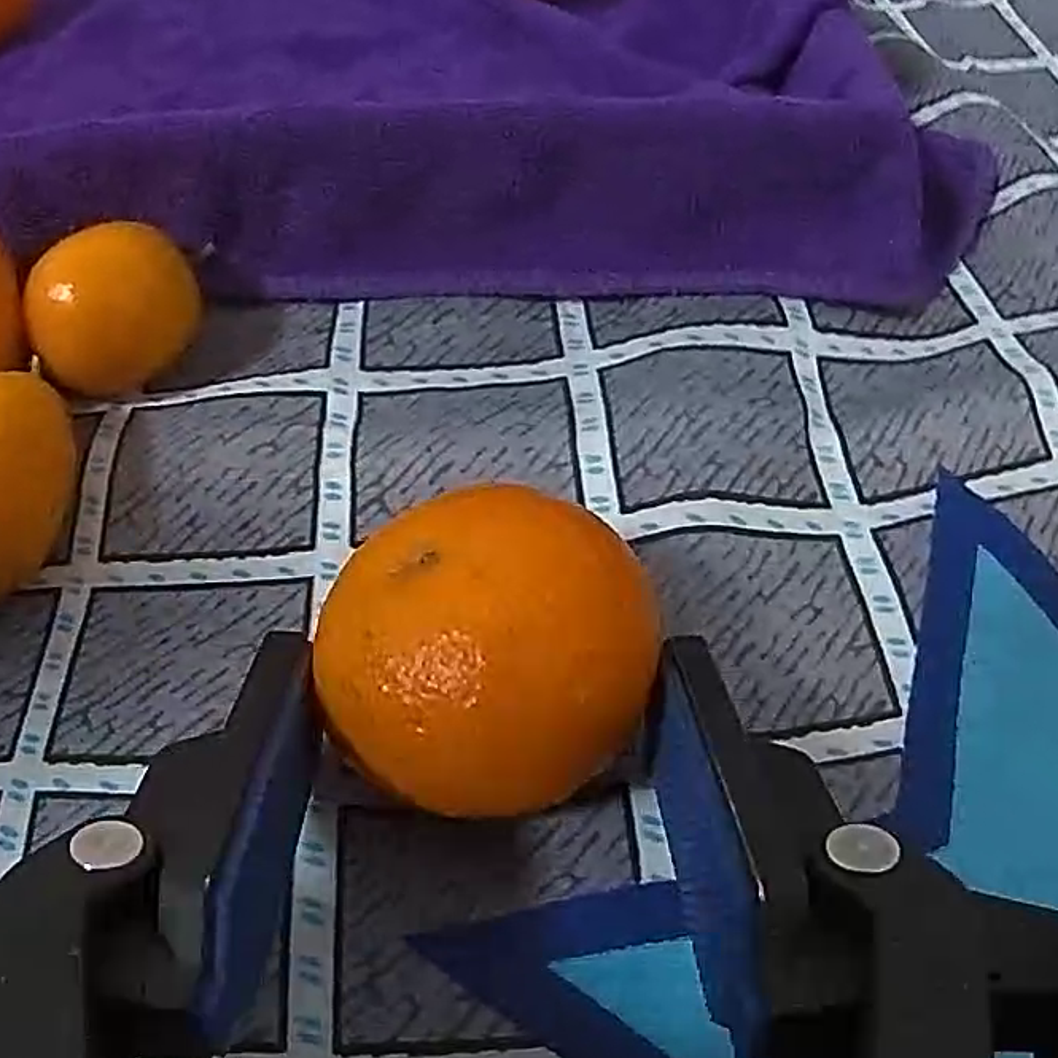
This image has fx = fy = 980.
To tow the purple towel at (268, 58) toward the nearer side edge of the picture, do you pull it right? no
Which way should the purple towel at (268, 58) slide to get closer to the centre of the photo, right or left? right
